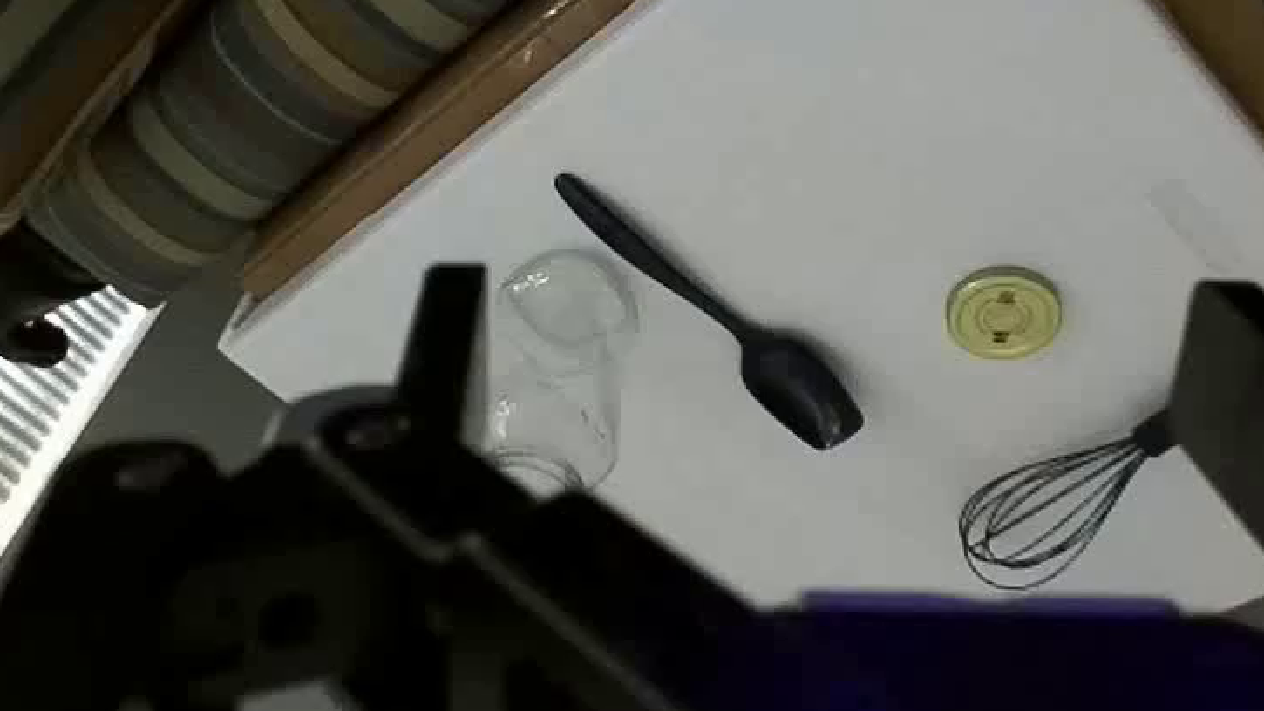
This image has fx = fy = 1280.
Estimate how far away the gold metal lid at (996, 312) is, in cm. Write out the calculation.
True span ≈ 6.7 cm
Edges: (947, 312), (1062, 312)
Span in pixels = 1062 - 947 = 115 px
Distance from the camera = focal length × true span / span in pixels = 1280 × 6.7 / 115 = 74.6 cm
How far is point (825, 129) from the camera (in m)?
0.72
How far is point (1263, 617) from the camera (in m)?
0.91
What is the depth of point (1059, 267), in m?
0.75
